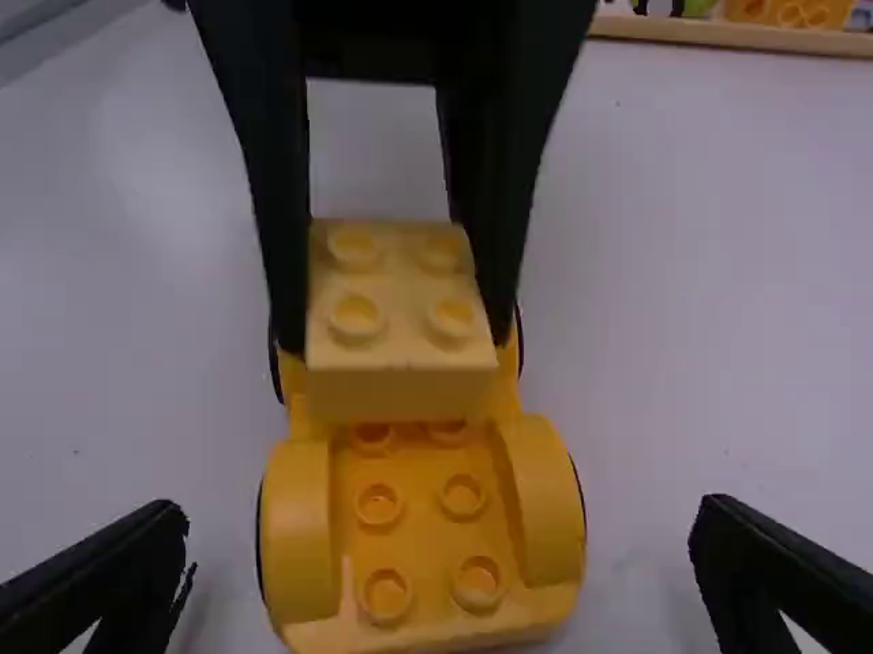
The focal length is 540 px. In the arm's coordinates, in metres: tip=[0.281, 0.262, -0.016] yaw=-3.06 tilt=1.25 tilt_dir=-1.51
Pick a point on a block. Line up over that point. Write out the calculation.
Block: at (397, 329)
Going straight down, the gripper lands at: (441, 538)
Error right in the image ~ -0.008 m
Error up in the image ~ 0.024 m
Image right, in the arm's axes = (cos(yaw), sin(yaw)) = (cos(-3.06), sin(-3.06)) = (-0.997, -0.082)
Image up, in the arm's axes = (-sin(yaw), cos(yaw)) = (0.082, -0.997)
Move = error right * image right + error up * image up = -0.008 * (-0.997, -0.082) + 0.024 * (0.082, -0.997) = (0.010, -0.023) m
New position = tip + move = (0.281, 0.262) + (0.010, -0.023) = (0.291, 0.239) m
Length of the move = sqrt(0.010**2 + (-0.023)**2) = 0.025 m
Lined up before the move (within 0.02 m)? 0.025 >= 0.02, so no
